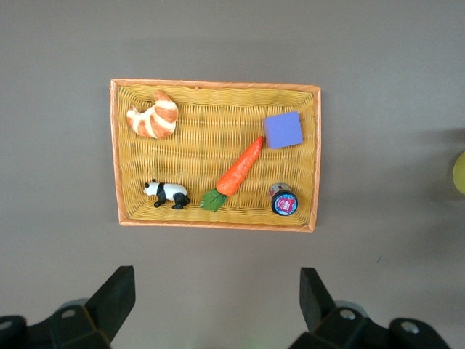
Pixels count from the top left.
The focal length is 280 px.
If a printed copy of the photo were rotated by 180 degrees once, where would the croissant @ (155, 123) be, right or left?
right
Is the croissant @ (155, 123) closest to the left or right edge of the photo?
left
